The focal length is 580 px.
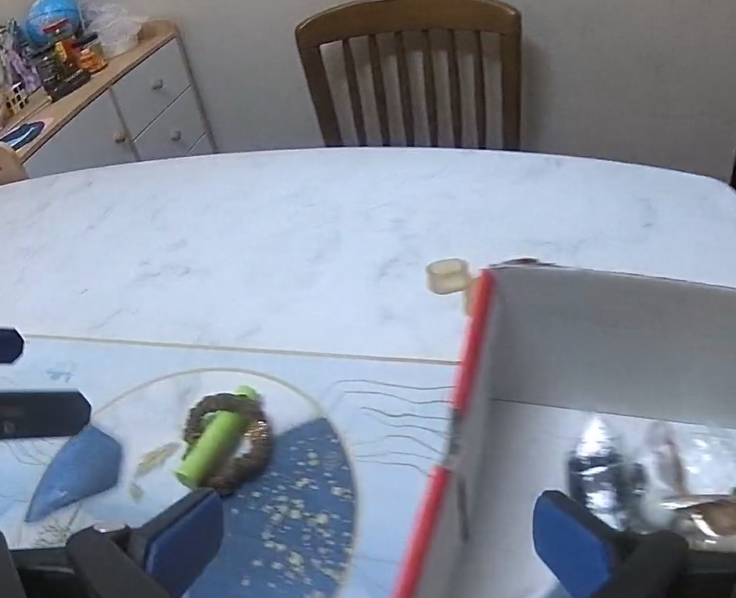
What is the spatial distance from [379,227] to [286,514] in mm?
283

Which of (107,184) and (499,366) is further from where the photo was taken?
(107,184)

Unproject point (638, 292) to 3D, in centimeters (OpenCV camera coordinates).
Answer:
(13.9, -0.6, 28.0)

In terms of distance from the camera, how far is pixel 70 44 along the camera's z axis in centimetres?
110.5

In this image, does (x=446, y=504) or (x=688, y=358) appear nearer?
(x=446, y=504)

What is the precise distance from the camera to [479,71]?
113.3cm

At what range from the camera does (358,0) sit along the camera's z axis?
1.146 metres

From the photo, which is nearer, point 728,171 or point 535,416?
point 535,416

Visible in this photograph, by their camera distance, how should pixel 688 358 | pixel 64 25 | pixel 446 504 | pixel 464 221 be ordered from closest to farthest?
pixel 446 504
pixel 688 358
pixel 464 221
pixel 64 25

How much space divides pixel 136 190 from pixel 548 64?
90.4 cm

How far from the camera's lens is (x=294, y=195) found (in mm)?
594

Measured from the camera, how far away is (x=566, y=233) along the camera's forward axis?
1.592 ft

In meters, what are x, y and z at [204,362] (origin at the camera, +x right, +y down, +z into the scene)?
(-0.127, 0.047, 0.439)

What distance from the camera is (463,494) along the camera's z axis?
0.273 metres

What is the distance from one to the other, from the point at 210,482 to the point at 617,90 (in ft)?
3.904

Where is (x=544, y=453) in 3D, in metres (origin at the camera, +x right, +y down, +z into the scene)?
(0.106, 0.091, 0.331)

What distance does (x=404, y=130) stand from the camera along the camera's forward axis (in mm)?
1264

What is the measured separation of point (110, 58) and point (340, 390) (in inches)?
44.44

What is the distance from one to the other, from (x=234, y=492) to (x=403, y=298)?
0.647 feet

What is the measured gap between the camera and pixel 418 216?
53.3 centimetres

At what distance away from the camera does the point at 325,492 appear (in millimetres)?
339

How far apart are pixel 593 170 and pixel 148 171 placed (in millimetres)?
537

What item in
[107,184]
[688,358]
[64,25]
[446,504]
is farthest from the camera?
[64,25]
